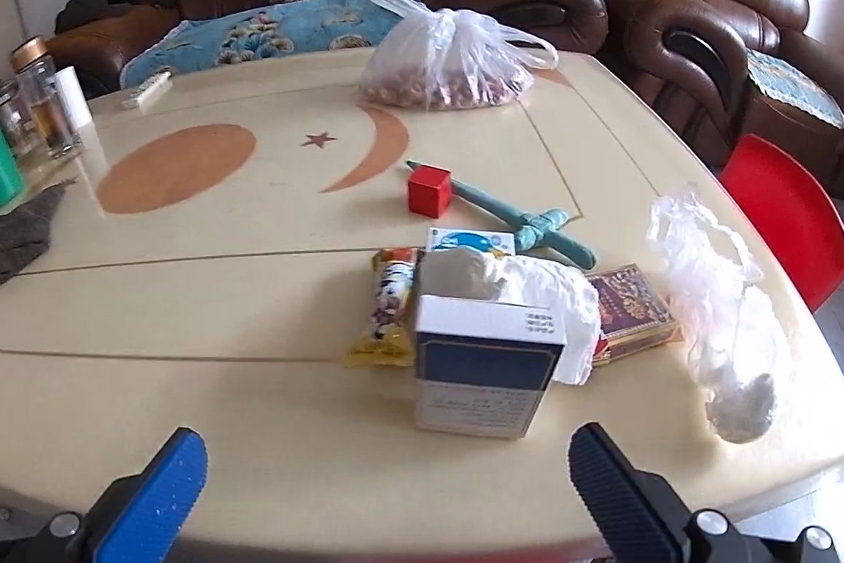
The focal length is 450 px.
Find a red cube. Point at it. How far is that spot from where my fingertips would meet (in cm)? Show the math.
Where the fingertips would meet: pixel (389, 423), depth ≈ 13.1 cm
Red cube: pixel (428, 188), depth ≈ 33.9 cm
Ahead = object depth − fingertip depth = 33.9 − 13.1 = 20.8 cm
Right of the fingertips ≈ 2.9 cm
Down from the fingertips ≈ -12.6 cm
Total distance = √(ahead² + right² + down²) = √(20.8² + 2.9² + (-12.6)²) = 24.5 cm
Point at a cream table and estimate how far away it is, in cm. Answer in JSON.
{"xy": [246, 348], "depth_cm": 28.0}
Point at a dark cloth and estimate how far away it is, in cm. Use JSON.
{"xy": [19, 236], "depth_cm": 35.7}
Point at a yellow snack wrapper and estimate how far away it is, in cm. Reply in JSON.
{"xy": [390, 307], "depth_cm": 25.2}
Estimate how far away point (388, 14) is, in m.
1.057
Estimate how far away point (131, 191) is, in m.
0.429
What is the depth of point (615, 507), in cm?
8.5
